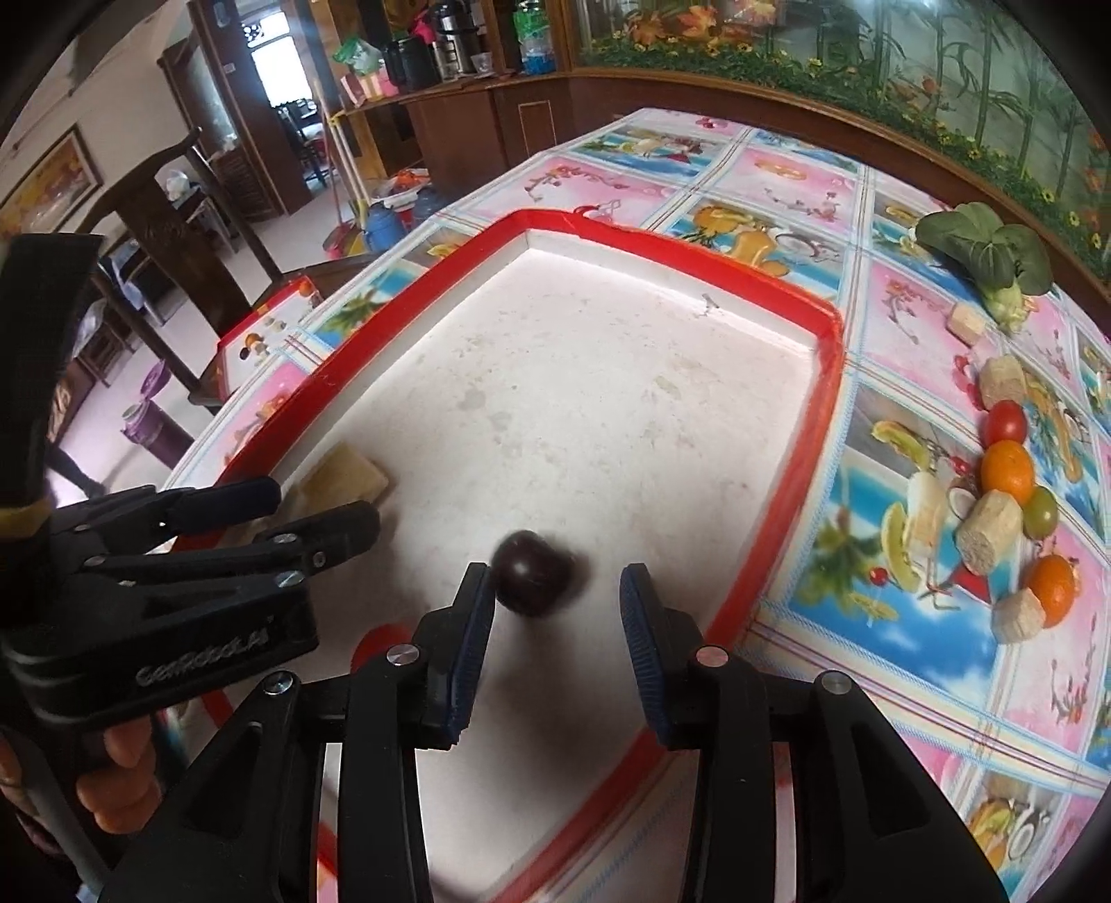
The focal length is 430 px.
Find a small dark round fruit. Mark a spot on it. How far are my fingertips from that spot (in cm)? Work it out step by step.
Where the fingertips would meet: at (555, 581), depth ≈ 12.9 cm
Small dark round fruit: at (530, 572), depth ≈ 12.3 cm
Ahead = object depth − fingertip depth = 12.3 − 12.9 = -0.6 cm
Right of the fingertips ≈ -0.7 cm
Down from the fingertips ≈ -0.4 cm
Total distance = √(ahead² + right² + down²) = √((-0.6)² + (-0.7)² + (-0.4)²) = 1.0 cm
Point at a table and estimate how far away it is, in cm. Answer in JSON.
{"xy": [778, 175], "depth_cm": 29.2}
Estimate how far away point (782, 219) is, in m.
0.253
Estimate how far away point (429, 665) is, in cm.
7.7
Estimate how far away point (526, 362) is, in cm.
19.7
